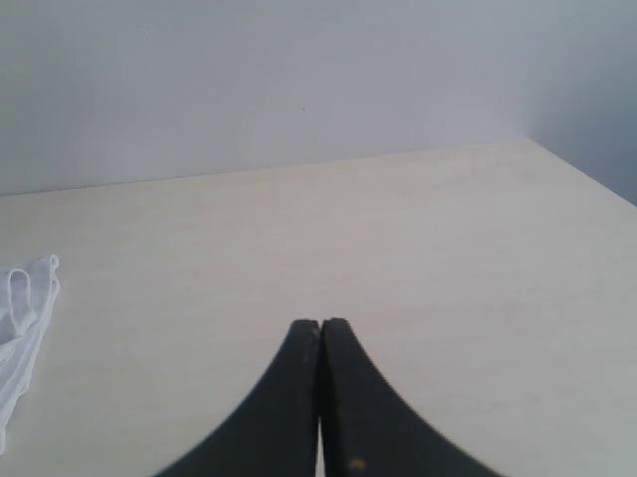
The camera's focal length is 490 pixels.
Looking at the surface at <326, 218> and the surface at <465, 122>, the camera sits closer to the surface at <326, 218>.
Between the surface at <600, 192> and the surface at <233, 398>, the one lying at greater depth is the surface at <600, 192>.
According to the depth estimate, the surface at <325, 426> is ninety-nine millimetres from the camera.
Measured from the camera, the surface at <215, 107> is six hundred thirty-five millimetres away.
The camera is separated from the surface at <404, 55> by six hundred thirty-three millimetres.
